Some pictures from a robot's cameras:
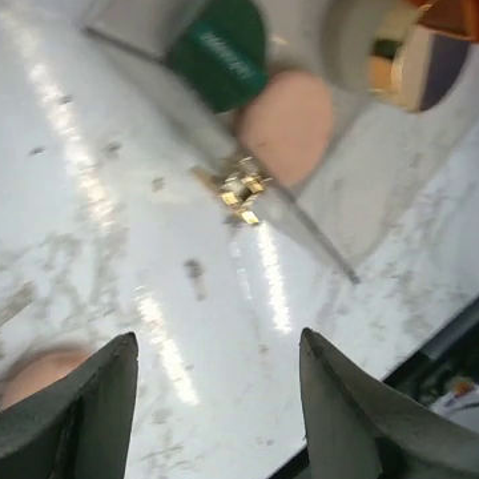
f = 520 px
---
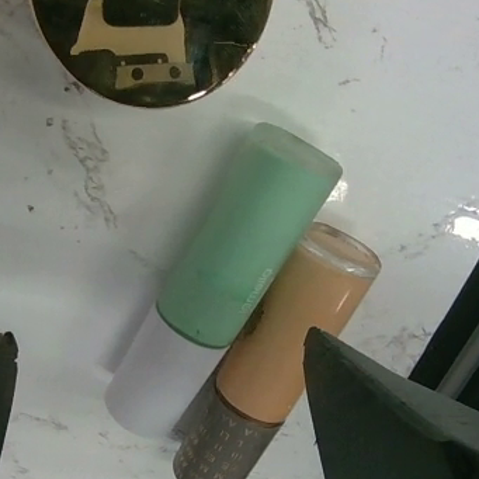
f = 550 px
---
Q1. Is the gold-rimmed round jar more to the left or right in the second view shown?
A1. Left

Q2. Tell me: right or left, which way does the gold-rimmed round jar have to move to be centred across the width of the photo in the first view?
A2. Left

